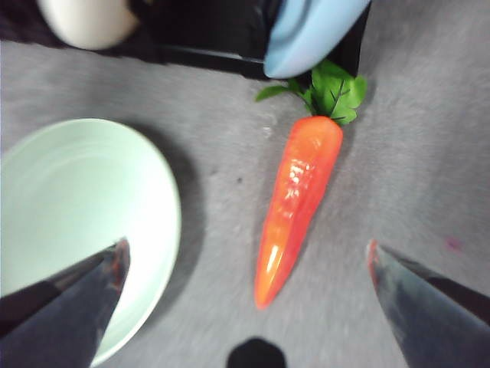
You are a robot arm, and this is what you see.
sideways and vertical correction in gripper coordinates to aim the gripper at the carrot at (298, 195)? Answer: Right by 34 millimeters / down by 23 millimeters
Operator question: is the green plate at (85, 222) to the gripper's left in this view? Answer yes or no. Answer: Yes
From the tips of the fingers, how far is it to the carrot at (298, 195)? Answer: 113 millimeters
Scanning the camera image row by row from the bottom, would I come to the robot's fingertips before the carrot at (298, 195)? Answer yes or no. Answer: Yes
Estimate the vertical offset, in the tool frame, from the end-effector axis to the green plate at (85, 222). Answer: Down by 68 millimeters
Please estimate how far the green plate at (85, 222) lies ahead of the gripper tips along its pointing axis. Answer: 152 millimeters
